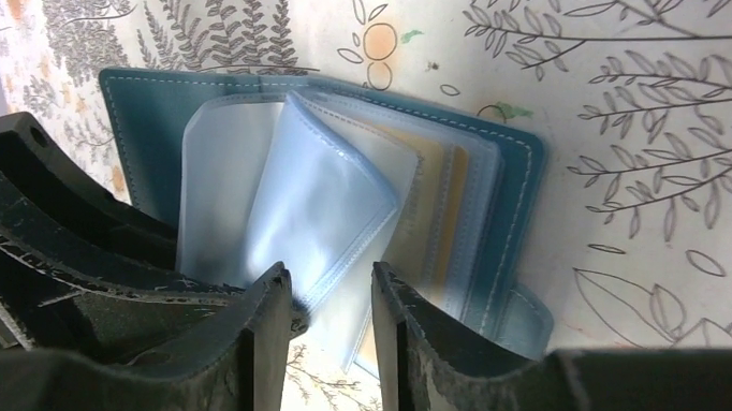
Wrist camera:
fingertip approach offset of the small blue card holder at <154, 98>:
5.6 centimetres
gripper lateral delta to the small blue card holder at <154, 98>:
left by 6.4 centimetres
